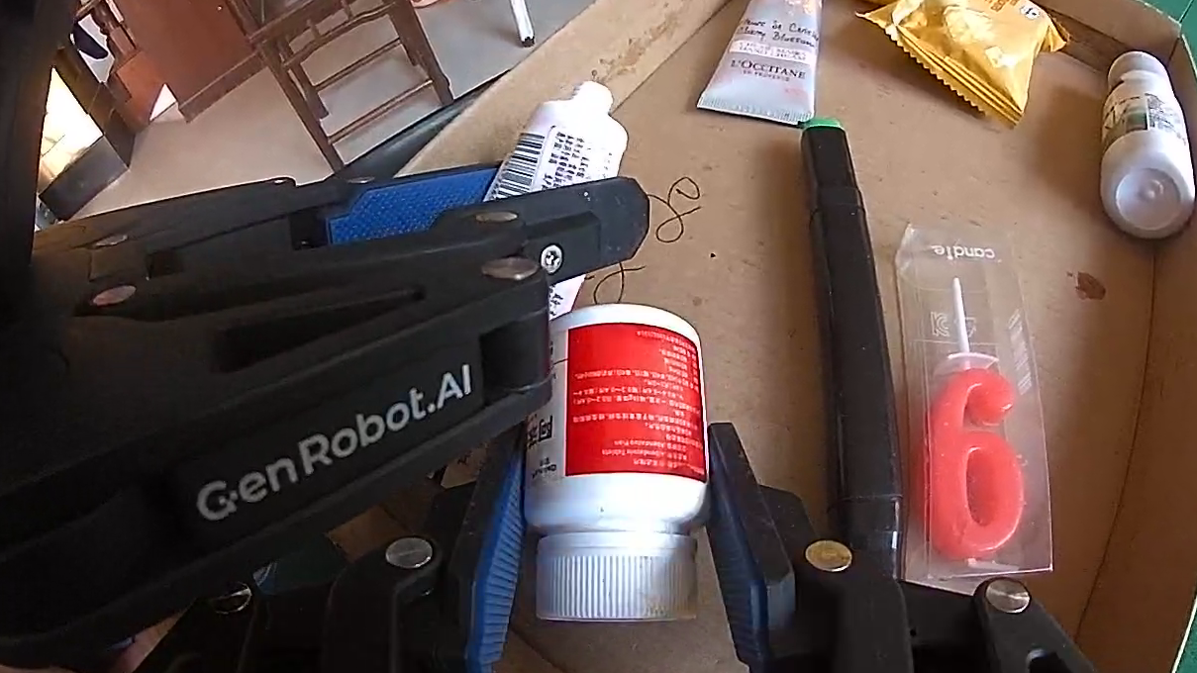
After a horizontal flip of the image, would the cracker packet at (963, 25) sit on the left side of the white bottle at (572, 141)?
yes
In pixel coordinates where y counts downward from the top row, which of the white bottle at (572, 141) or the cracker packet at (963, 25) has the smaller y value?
the cracker packet
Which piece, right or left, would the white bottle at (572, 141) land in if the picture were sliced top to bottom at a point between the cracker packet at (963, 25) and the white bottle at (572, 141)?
left
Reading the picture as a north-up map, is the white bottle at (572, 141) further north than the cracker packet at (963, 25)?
no
